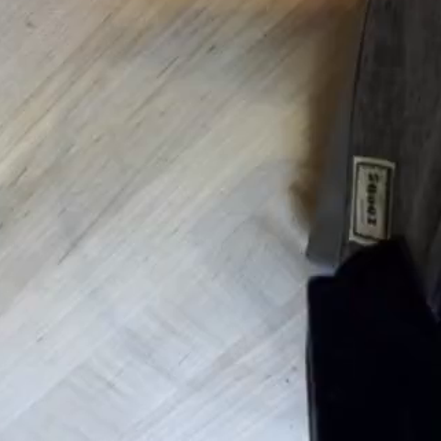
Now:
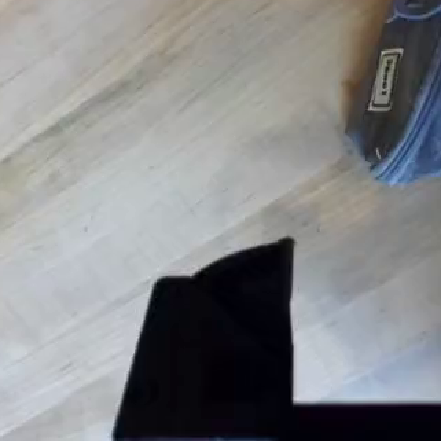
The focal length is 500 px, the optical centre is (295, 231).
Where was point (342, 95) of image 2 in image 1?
[291, 204]
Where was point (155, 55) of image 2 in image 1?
[5, 187]
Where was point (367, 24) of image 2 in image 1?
[308, 102]
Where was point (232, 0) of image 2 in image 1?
[103, 92]
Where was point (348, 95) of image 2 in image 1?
[297, 204]
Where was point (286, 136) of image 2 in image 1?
[221, 270]
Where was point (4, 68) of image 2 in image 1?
out of view
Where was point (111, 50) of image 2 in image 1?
out of view
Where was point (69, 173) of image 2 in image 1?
out of view
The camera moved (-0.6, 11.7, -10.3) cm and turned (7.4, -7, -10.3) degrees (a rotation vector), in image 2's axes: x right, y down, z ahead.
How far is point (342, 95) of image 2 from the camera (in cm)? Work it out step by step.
In image 1: (291, 204)
Lens distortion: small
Without the rotation = (291, 204) rotated by (-7.4, 7, 10.3) degrees = (351, 274)
Shift in y = 274 − 95 = 179 px
Pixels from centre = 274 − 231 = 43 px
Depth = (focal length × move down − pixels from centre × move ahead) ÷ shift = (500 × 11.7 − 43 × (-10.3)) ÷ 179 = (5850 − (-442.9)) ÷ 179 = 6292.9 ÷ 179 = 35.2 cm
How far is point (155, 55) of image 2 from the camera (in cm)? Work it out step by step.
In image 1: (5, 187)
Lens distortion: small
Without the rotation = (5, 187) rotated by (-7.4, 7, 10.3) degrees = (89, 210)
Shift in y = 210 − 55 = 155 px
Pixels from centre = 210 − 231 = -21 px
Depth = (focal length × move down − pixels from centre × move ahead) ÷ shift = (500 × 11.7 − (-21) × (-10.3)) ÷ 155 = (5850 − 216.3) ÷ 155 = 5633.7 ÷ 155 = 36.3 cm
